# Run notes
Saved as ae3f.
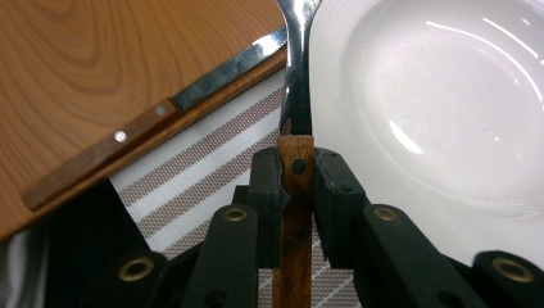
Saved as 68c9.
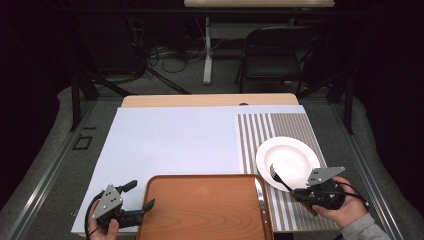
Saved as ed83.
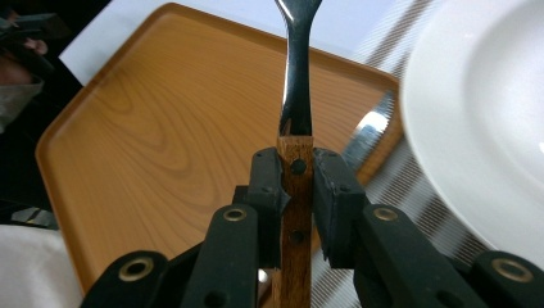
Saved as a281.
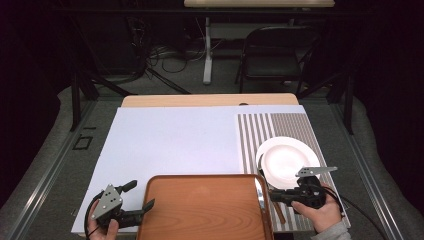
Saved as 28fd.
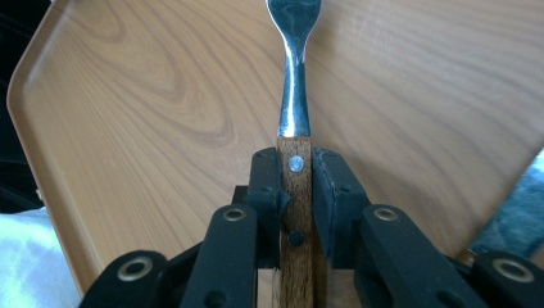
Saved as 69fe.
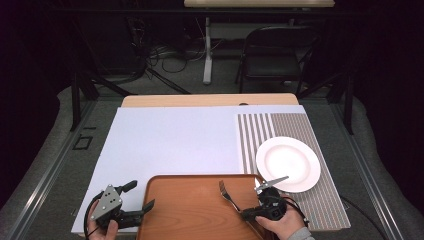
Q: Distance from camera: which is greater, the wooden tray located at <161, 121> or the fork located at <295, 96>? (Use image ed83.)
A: wooden tray
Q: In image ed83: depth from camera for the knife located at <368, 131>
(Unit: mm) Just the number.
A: 181
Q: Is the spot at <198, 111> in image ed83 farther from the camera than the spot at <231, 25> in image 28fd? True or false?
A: True
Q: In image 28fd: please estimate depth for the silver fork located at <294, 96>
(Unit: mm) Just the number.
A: 96
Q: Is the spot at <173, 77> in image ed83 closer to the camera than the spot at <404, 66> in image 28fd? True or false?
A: False
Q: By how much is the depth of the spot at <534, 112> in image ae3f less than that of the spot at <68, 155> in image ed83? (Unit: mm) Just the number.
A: 165
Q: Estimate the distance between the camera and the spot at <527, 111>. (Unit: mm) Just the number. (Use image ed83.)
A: 147
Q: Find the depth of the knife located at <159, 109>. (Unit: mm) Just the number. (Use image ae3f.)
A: 169
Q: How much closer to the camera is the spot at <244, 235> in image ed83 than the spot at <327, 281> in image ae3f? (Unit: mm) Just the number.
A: 88
